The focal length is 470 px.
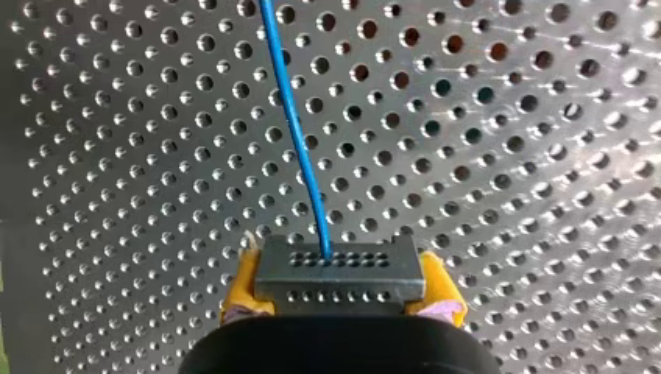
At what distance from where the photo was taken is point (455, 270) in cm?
26.2

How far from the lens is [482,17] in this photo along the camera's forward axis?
8.27 inches

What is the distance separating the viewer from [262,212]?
0.27 m

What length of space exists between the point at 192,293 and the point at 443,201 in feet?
0.57

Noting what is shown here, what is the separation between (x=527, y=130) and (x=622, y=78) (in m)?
0.04

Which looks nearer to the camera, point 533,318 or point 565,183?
point 565,183

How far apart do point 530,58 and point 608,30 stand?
0.03 meters

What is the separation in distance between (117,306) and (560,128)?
29.6cm

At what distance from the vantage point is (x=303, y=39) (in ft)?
0.76

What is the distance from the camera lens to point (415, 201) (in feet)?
0.83

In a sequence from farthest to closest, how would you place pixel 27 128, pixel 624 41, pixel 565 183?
pixel 27 128, pixel 565 183, pixel 624 41

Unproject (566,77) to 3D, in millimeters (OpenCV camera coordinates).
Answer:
(106, -55, 213)

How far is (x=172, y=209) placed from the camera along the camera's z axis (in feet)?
0.95

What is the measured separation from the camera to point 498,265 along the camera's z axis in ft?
0.84

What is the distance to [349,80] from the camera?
9.15 inches

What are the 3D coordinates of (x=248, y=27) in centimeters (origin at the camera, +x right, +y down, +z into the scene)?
(-4.1, -8.5, 23.2)

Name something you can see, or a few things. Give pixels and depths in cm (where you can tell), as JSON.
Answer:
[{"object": "dark grey connector", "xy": [339, 270], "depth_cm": 11.5}, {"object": "blue cable", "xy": [293, 123]}]

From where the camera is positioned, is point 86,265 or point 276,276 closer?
point 276,276
